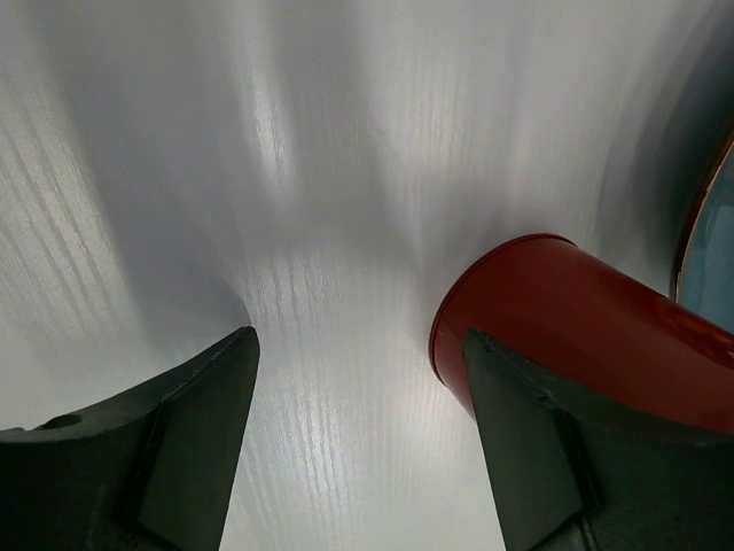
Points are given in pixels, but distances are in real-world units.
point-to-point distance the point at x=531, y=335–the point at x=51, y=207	5.5 in
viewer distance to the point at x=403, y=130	5.4 in
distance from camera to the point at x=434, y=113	5.5 in
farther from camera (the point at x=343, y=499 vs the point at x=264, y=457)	the point at x=343, y=499
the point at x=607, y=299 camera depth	5.4 in
